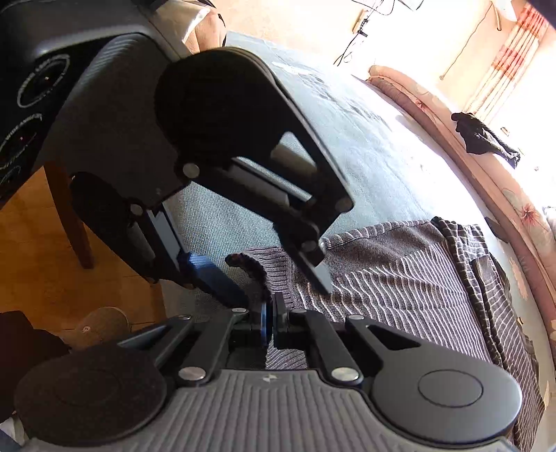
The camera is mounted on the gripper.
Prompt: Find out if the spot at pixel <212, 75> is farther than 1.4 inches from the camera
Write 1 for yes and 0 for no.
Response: 1

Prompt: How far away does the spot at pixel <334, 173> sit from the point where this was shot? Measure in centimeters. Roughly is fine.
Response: 10 centimeters

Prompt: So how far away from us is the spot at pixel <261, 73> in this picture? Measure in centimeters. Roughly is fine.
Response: 7 centimeters

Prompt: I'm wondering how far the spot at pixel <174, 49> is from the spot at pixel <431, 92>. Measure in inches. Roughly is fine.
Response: 48 inches

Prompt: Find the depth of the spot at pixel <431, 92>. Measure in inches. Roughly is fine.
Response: 33 inches

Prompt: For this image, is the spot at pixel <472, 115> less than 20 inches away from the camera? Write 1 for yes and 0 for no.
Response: 0

